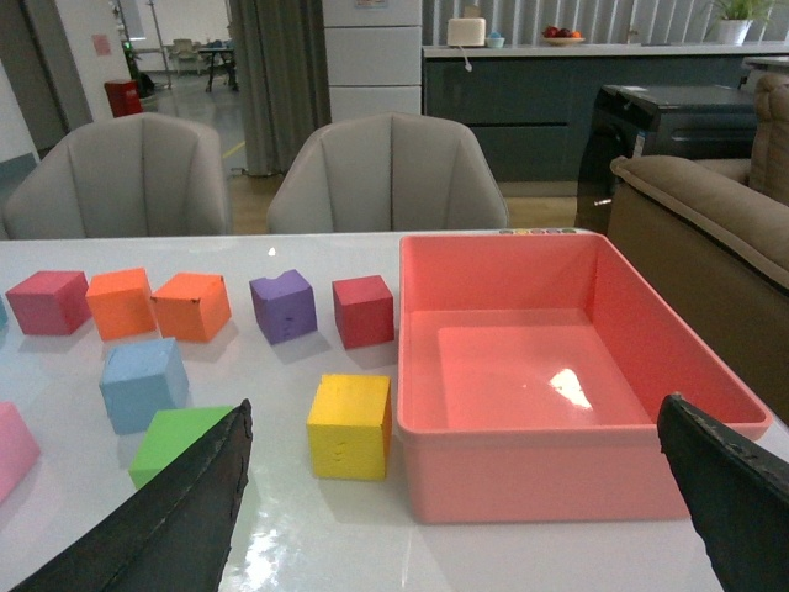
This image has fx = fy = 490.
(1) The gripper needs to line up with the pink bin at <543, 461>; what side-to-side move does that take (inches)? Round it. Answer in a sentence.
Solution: Lining my fingers up with the pink bin at <543, 461> takes a sideways move of 4 inches to the right.
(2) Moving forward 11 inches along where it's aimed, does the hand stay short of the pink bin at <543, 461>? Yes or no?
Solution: no
